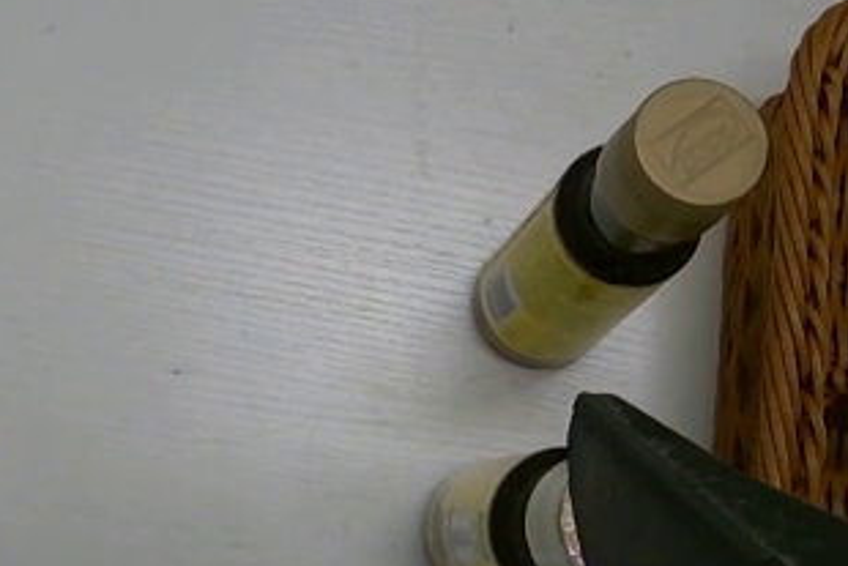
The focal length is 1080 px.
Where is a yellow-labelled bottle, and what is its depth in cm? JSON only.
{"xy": [630, 209], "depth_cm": 22.7}
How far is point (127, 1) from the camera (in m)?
0.386
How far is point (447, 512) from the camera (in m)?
0.302
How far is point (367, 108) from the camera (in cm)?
37.7
